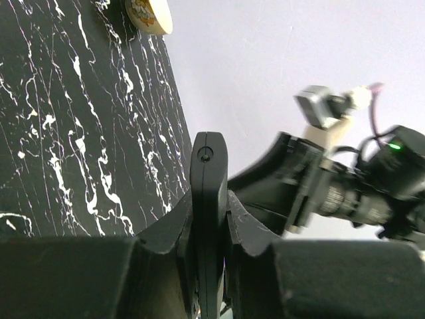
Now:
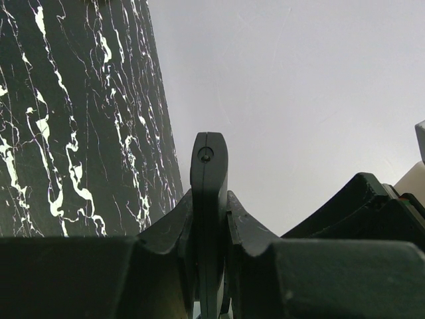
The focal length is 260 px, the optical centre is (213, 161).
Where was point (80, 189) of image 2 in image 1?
[110, 193]
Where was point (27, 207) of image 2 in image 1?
[70, 204]
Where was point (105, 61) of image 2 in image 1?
[127, 91]
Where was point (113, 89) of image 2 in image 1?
[135, 113]
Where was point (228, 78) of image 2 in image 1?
[241, 95]
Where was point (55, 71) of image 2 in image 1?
[88, 102]
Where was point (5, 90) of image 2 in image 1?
[54, 118]
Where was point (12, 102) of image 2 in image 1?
[58, 127]
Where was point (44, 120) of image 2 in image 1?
[81, 139]
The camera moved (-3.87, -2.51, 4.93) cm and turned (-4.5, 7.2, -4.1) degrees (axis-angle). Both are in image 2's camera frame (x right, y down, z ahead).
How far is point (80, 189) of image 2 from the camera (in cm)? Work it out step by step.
Match in image 1: (110, 193)
Lens distortion: small
With the camera's turn undone = (110, 193) rotated by (4.5, -7.2, 4.1) degrees = (69, 165)
Disparity in y = 165 - 189 = -24 px
Pixels from centre = 165 - 161 = 4 px
Depth = (focal length · move down - pixels from centre · move ahead) / disparity = (260 · (-2.51) - 4 · 4.93) / (-24) = (-652.6 - 19.72) / (-24) = -672.32 / (-24) = 28.0 cm
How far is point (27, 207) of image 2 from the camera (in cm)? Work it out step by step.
Match in image 1: (70, 204)
Lens distortion: small
With the camera's turn undone = (70, 204) rotated by (4.5, -7.2, 4.1) degrees = (23, 174)
Disparity in y = 174 - 207 = -33 px
Pixels from centre = 174 - 161 = 13 px
Depth = (focal length · move down - pixels from centre · move ahead) / disparity = (260 · (-2.51) - 13 · 4.93) / (-33) = (-652.6 - 64.09) / (-33) = -716.69 / (-33) = 21.7 cm
